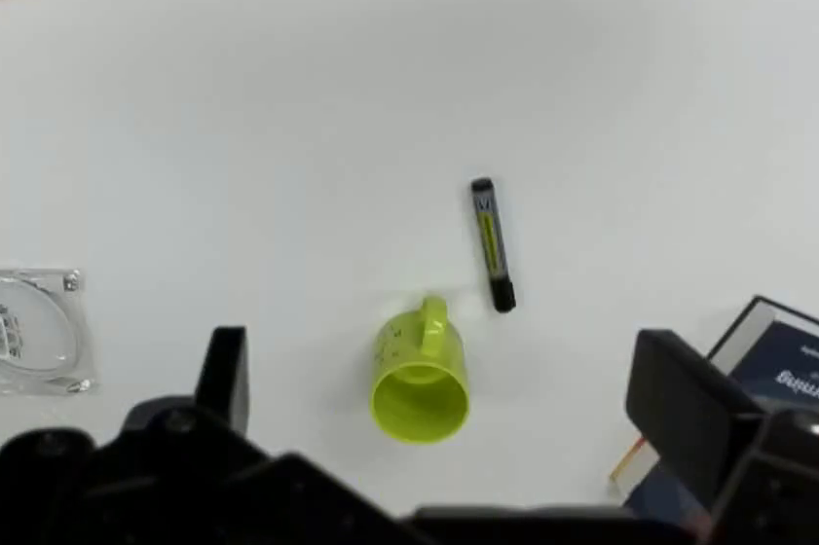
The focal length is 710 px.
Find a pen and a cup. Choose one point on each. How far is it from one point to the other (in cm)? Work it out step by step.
Pen: at (481, 187), depth ≈ 60.6 cm
Cup: at (420, 396), depth ≈ 68.8 cm
Gap in the image plane ≈ 19.6 cm
Depth gap = 68.8 - 60.6 = 8.2 cm
Total distance = sqrt(gap in the image plane^2 + depth gap^2) = sqrt(19.6^2 + 8.2^2) = 21.2 cm
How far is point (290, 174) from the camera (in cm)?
63.6
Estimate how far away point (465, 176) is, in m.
0.616
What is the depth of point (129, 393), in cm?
76.8
